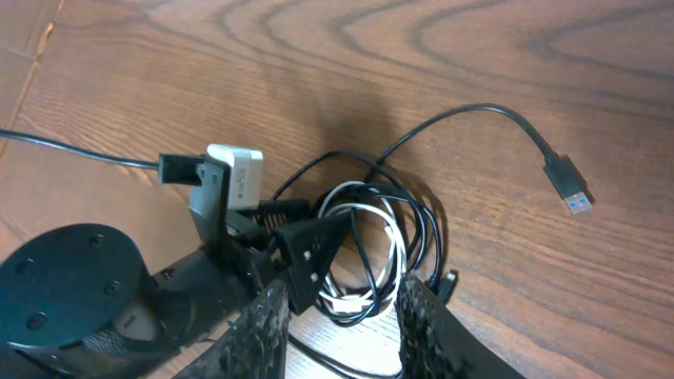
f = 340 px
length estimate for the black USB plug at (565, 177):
4.4 cm
